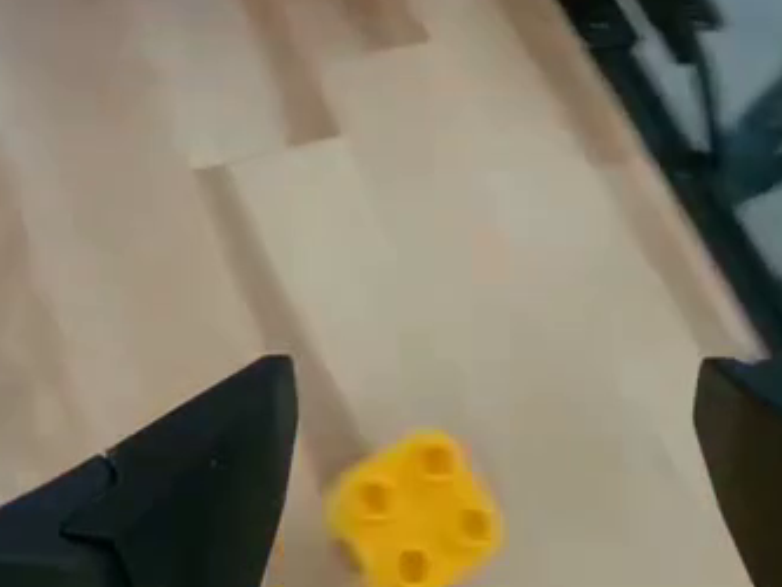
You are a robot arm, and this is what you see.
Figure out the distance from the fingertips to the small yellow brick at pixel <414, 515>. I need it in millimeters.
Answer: Roughly 66 millimeters.
